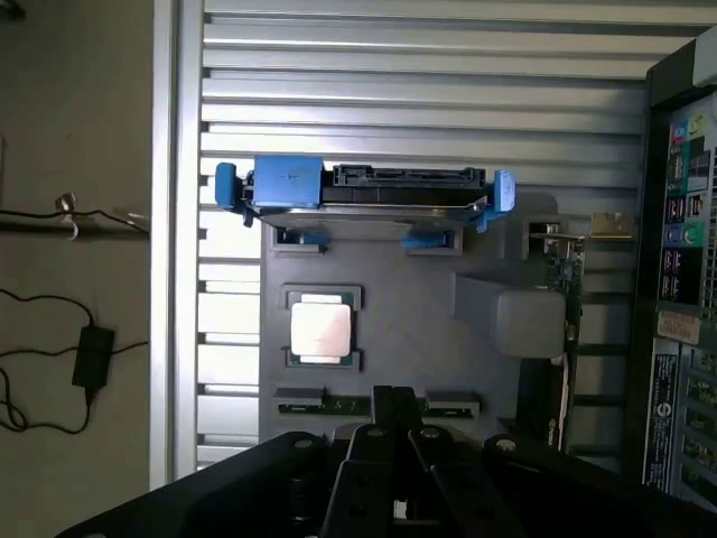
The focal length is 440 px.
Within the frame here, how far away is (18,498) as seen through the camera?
1233 millimetres

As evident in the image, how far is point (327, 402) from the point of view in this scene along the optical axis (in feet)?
1.040

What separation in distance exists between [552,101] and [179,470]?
40.0 centimetres

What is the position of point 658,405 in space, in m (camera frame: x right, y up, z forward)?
(0.216, -0.094, 0.314)

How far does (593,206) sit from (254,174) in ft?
0.876

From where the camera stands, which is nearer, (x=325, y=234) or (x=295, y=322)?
(x=325, y=234)

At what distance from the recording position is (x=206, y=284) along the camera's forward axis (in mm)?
338

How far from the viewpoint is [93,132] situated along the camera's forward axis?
1.174 metres

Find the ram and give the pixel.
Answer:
(326,401)

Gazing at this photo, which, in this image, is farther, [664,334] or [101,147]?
[101,147]

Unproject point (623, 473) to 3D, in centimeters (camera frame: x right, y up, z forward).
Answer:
(19.9, -14.9, 32.6)

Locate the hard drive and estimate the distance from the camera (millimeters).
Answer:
[365,184], 175 millimeters

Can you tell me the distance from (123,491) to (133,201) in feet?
2.640

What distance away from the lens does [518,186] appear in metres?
0.329

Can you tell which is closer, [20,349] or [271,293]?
[271,293]

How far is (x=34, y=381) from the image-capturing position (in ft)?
3.960

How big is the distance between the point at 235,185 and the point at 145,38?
126.6 centimetres

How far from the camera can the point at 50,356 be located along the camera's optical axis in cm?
120.2

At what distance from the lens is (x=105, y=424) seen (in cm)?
120.6
